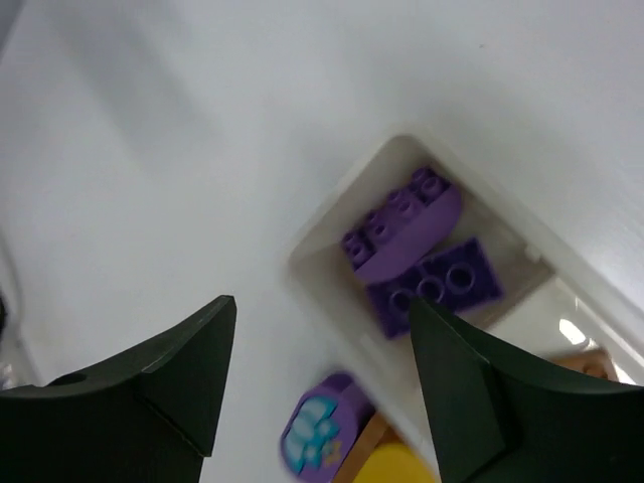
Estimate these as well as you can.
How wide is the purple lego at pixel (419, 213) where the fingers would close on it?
About 3.2 cm.
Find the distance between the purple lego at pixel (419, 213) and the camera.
About 18.6 cm.
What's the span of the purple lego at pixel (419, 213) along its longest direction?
About 6.3 cm.
